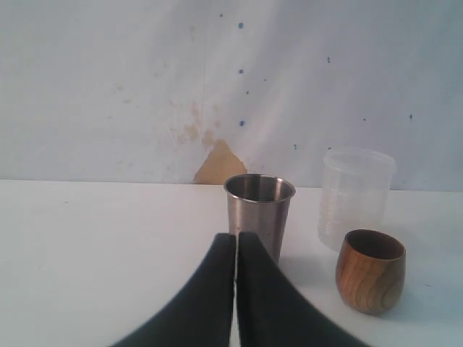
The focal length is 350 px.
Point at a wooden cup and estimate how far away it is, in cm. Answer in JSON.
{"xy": [370, 267], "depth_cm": 38.2}
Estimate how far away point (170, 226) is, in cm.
58.5
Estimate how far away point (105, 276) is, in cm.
45.6
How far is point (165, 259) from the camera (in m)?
0.496
